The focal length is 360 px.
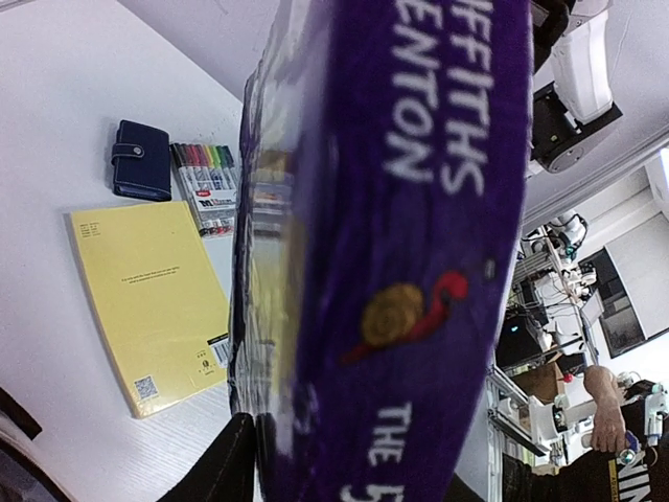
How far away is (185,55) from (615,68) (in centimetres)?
80.7

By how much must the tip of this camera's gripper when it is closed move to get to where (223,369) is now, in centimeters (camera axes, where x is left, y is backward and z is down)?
(10.7, -25.2, 7.8)

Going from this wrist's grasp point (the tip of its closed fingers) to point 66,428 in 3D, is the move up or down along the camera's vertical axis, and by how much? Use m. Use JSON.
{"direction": "down", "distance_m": 0.104}

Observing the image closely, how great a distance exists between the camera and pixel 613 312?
367.9cm

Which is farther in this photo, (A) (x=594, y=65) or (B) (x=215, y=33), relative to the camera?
(B) (x=215, y=33)

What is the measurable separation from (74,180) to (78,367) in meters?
0.204

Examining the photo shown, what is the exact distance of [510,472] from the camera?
2.583 feet

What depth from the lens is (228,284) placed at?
417mm

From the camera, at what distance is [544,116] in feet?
1.185

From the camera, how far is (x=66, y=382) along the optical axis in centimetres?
23.8

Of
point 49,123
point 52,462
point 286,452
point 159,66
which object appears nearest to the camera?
point 286,452

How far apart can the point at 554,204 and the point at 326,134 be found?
79.7 centimetres

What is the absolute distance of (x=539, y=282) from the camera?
9.814 feet

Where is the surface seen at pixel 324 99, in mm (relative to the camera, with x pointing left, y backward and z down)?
(0, -42, -18)

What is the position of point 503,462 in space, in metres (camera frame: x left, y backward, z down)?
(-0.465, -0.731, 0.570)

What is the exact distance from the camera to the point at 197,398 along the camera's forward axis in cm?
32.1

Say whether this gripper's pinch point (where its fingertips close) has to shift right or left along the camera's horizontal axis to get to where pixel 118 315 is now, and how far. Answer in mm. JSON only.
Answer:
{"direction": "left", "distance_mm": 196}

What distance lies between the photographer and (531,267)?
2.762 meters

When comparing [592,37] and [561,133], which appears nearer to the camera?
[592,37]

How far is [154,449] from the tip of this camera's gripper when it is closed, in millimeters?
270

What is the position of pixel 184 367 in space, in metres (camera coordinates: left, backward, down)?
(0.138, -0.317, 0.121)

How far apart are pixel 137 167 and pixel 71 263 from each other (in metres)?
0.142

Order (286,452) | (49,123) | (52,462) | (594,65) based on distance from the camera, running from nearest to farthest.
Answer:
(286,452) → (52,462) → (594,65) → (49,123)

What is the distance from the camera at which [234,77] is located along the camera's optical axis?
2.017 ft

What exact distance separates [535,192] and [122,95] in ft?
2.567

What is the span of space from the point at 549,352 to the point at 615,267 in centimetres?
228.4
